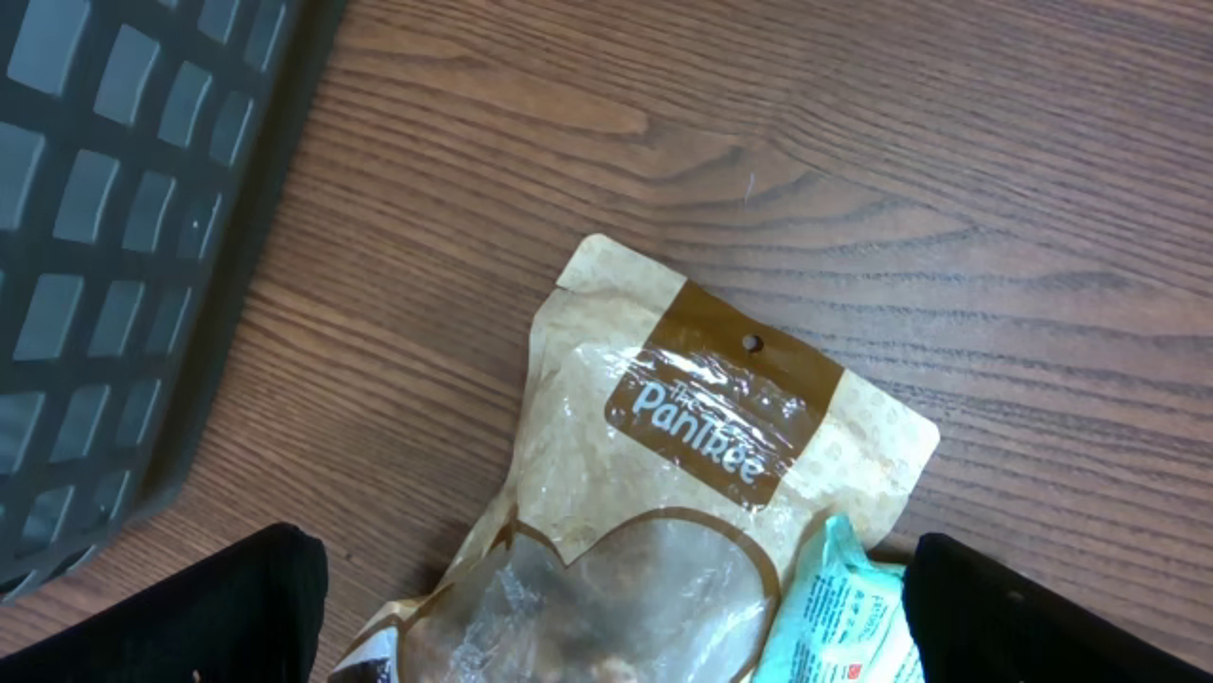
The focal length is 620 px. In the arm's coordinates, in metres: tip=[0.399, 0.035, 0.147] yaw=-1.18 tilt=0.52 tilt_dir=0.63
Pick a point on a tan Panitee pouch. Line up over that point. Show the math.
Tan Panitee pouch: pixel (706, 439)
Spot straight below the gripper: (652, 452)
Offset right in the image ~ 0.019 m
Offset up in the image ~ 0.004 m
Image right, in the arm's axes = (cos(yaw), sin(yaw)) = (cos(-1.18), sin(-1.18)) = (0.381, -0.925)
Image up, in the arm's axes = (-sin(yaw), cos(yaw)) = (0.925, 0.381)
Move = offset right * image right + offset up * image up = 0.019 * (0.381, -0.925) + 0.004 * (0.925, 0.381) = (0.011, -0.016) m
New position = tip + move = (0.399, 0.035) + (0.011, -0.016) = (0.410, 0.019) m
Length of the move = sqrt(0.011**2 + (-0.016)**2) = 0.019 m
Lined up already (within 0.02 m)? 0.019 < 0.02, so yes
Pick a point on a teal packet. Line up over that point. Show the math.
Teal packet: pixel (840, 638)
Spot straight below the gripper: (652, 452)
Offset right in the image ~ 0.064 m
Offset up in the image ~ -0.060 m
Image right, in the arm's axes = (cos(yaw), sin(yaw)) = (cos(-1.18), sin(-1.18)) = (0.381, -0.925)
Image up, in the arm's axes = (-sin(yaw), cos(yaw)) = (0.925, 0.381)
Move = offset right * image right + offset up * image up = 0.064 * (0.381, -0.925) + (-0.060) * (0.925, 0.381) = (-0.031, -0.082) m
New position = tip + move = (0.399, 0.035) + (-0.031, -0.082) = (0.368, -0.047) m
Length of the move = sqrt((-0.031)**2 + (-0.082)**2) = 0.088 m
Lined up already (within 0.02 m)? 0.088 >= 0.02, so no
